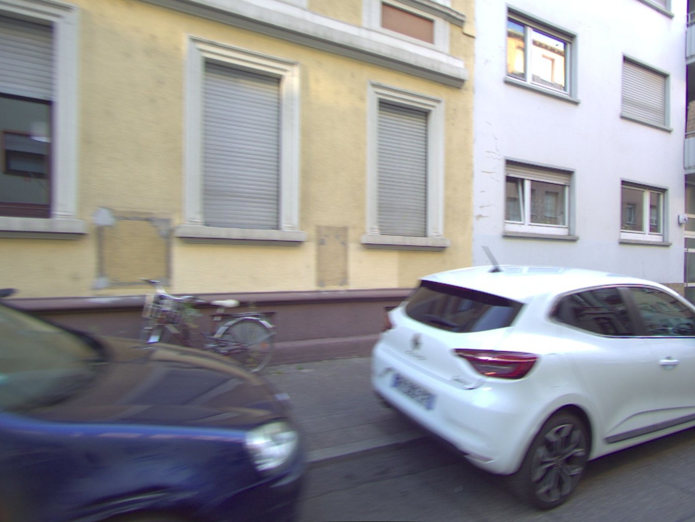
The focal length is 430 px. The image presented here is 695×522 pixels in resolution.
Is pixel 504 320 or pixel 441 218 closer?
pixel 504 320

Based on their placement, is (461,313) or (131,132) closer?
(461,313)

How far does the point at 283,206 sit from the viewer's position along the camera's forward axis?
584cm

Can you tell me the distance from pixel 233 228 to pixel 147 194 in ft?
3.29

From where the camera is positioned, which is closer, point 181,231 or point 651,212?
point 181,231

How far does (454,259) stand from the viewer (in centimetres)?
715

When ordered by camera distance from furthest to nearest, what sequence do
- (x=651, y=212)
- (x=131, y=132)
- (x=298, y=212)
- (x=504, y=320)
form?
(x=651, y=212), (x=298, y=212), (x=131, y=132), (x=504, y=320)

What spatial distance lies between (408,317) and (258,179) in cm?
338

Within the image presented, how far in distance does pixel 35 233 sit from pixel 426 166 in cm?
529

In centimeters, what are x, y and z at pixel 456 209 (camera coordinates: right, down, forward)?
(185, -84, 716)

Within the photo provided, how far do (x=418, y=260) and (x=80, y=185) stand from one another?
455cm

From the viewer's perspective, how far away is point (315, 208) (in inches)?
238

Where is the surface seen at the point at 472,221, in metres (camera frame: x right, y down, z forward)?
(2.18, -0.66, 7.32)

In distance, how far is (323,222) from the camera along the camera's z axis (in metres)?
6.08

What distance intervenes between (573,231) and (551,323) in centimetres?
669

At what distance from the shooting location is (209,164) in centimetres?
557

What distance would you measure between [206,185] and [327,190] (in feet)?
5.24

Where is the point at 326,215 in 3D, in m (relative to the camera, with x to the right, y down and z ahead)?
(-0.29, -0.63, 6.14)

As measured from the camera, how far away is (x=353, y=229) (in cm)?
628

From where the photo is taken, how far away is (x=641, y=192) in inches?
388

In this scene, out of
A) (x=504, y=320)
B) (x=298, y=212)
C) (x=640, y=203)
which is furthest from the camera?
(x=640, y=203)

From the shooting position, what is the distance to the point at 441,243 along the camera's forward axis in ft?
22.7

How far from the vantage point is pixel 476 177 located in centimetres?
738
